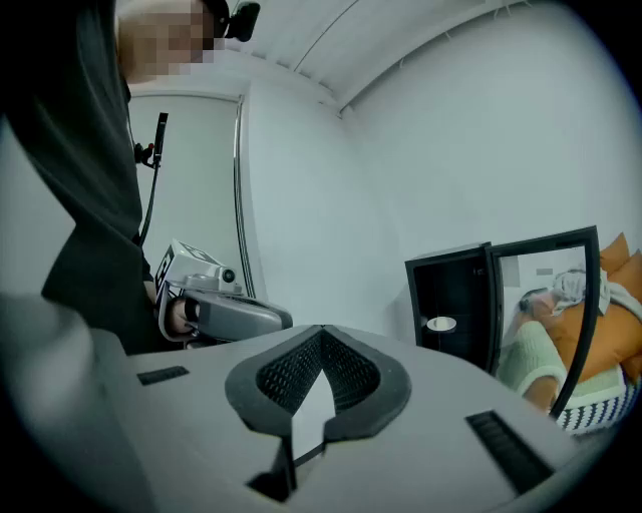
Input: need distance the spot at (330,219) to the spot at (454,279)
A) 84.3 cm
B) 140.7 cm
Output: A) 84.3 cm
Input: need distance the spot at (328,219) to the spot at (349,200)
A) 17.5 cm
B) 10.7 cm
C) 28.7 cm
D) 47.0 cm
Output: C) 28.7 cm
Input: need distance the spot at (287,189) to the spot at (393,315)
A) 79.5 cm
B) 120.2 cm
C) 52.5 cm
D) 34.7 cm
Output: B) 120.2 cm
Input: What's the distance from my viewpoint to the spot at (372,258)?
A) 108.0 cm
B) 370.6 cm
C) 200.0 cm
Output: A) 108.0 cm
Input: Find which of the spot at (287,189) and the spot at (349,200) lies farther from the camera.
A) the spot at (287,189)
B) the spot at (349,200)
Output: B) the spot at (349,200)
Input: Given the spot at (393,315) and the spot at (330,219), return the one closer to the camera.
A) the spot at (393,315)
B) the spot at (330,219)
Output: B) the spot at (330,219)
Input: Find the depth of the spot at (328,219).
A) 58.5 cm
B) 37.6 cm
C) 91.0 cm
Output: C) 91.0 cm
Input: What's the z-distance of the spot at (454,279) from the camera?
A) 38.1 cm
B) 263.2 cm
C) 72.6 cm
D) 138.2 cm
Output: C) 72.6 cm
